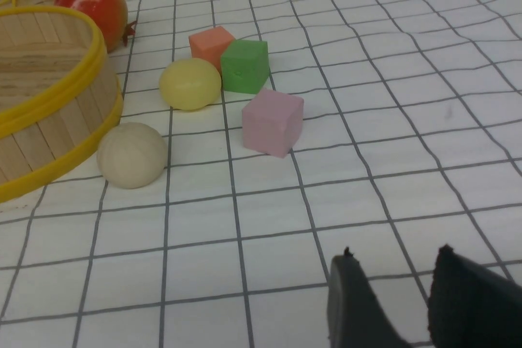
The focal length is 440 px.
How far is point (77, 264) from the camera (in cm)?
28.1
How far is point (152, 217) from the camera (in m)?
0.301
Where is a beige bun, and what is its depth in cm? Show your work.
Pixel: (131, 154)
Endpoints: (96, 155), (167, 155)
Apparent span = 167 - 96 = 71 px
Real span ~ 5.0 cm
Distance from the camera = focal length * real span / apparent span = 440 * 5.0 / 71 = 31.0 cm
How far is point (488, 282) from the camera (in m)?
0.093
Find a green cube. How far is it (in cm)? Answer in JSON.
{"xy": [245, 65], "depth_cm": 38.0}
